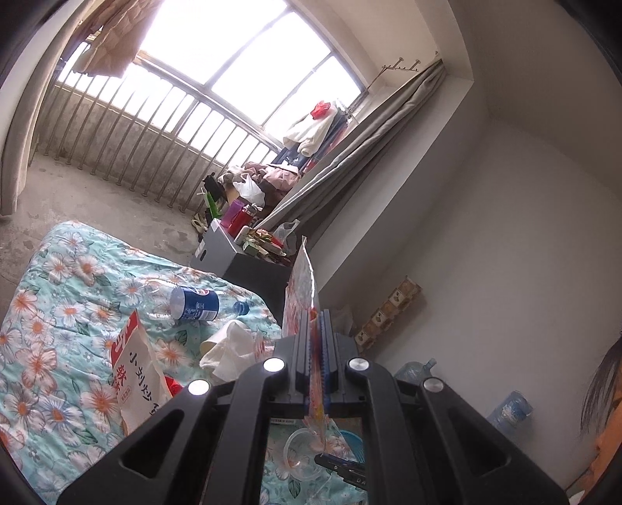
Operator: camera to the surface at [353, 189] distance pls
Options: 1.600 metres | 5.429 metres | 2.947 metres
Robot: 1.600 metres
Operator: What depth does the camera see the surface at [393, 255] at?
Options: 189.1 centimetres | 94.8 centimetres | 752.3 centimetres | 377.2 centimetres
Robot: 189.1 centimetres
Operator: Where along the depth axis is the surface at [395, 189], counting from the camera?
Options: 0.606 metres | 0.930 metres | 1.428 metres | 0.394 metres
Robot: 1.428 metres
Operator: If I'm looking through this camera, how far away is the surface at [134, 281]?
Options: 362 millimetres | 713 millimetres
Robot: 362 millimetres
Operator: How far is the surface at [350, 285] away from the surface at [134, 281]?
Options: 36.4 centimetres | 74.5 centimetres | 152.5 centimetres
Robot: 152.5 centimetres
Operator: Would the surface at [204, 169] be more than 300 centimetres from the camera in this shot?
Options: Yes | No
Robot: No
